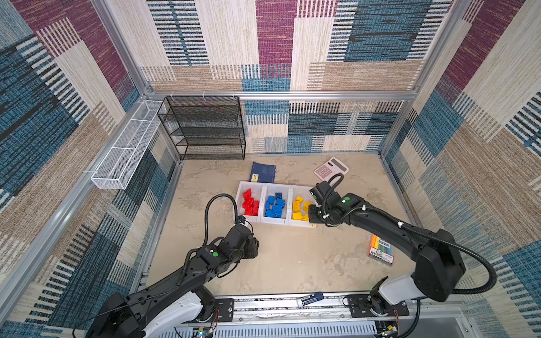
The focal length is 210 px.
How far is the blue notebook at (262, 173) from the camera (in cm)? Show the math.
Actual span ≈ 13.0 cm
Opposite edges: (250, 171), (275, 175)
Apparent span = √((275 − 250)² + (175 − 171)²) = 25 px
Depth = focal length × actual span ÷ apparent span = 210 × 13.0 ÷ 25 = 109.2 cm
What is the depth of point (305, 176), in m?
1.13
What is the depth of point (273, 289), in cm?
79.5
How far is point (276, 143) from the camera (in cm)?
121.1
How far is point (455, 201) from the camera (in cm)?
77.9
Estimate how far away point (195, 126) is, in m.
1.11
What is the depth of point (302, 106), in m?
1.04
